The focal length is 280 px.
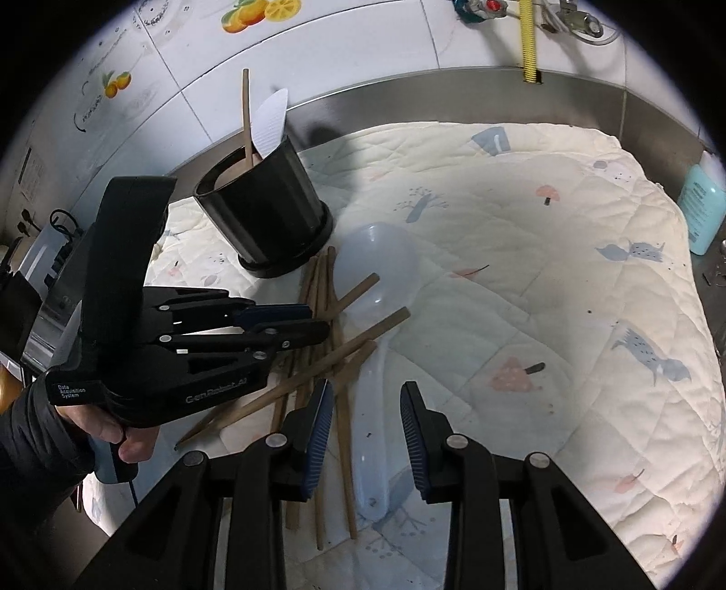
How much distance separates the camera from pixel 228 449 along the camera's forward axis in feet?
0.60

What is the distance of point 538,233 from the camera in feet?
0.67

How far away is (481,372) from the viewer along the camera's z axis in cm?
16.3

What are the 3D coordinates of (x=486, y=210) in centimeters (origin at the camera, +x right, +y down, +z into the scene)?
(11.6, -9.7, 23.4)

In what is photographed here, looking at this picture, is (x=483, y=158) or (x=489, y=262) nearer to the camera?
(x=489, y=262)

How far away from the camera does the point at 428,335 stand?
7.44 inches

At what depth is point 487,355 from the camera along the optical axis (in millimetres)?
168

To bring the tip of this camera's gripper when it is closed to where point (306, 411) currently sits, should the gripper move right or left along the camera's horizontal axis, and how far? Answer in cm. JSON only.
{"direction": "left", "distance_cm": 2.1}

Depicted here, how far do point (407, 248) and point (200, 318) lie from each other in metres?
0.17

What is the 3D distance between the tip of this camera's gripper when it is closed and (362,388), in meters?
0.04

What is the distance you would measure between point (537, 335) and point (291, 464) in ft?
0.55

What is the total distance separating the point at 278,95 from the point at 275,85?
10.7 cm

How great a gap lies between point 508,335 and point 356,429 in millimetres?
117

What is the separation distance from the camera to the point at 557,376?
143 millimetres

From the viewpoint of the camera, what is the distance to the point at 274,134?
0.21 m

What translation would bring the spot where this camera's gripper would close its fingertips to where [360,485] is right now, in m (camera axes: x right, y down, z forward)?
(-0.004, 0.067, 0.016)

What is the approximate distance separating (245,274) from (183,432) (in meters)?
0.18

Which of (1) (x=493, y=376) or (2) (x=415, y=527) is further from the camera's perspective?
(1) (x=493, y=376)

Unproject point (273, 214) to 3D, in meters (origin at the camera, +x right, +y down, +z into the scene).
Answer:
(-0.078, -0.084, 0.218)

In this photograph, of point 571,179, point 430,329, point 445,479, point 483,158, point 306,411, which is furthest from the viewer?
point 483,158

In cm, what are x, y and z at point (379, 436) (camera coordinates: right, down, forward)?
(0.9, 7.3, 15.4)

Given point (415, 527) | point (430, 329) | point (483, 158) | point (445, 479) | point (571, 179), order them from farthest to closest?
point (483, 158), point (571, 179), point (430, 329), point (415, 527), point (445, 479)

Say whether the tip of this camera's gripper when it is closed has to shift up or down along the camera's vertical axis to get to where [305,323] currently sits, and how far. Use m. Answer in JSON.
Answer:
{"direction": "up", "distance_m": 0.030}

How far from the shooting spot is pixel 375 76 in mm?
252

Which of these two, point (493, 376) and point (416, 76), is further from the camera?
point (416, 76)

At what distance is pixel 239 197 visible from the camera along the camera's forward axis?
192 mm

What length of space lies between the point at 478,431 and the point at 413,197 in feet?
0.75
